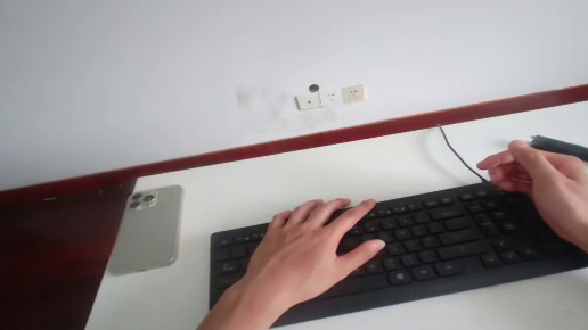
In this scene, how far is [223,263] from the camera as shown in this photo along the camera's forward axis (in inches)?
15.64

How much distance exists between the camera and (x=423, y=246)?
1.167 ft

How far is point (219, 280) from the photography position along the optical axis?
0.382 m

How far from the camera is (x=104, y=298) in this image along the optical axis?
0.422m

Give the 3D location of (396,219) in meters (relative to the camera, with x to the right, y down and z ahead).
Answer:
(0.118, 0.083, 0.388)

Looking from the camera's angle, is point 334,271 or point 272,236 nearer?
point 334,271

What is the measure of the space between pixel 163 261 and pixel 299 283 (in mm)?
204

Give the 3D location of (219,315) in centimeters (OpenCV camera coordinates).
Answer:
(-6.2, 17.1, 30.6)

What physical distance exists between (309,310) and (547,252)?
249 mm

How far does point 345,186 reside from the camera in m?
0.479

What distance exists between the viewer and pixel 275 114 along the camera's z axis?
1391mm

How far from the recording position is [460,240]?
1.157 feet

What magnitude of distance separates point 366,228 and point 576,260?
0.212m

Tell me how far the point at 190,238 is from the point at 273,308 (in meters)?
0.192

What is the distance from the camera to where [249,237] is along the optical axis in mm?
419

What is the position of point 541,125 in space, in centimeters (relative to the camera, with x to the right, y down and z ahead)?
(35.5, -7.3, 46.9)

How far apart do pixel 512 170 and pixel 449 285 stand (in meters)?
0.172

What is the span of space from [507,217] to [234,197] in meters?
0.345

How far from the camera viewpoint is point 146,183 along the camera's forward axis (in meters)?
0.576
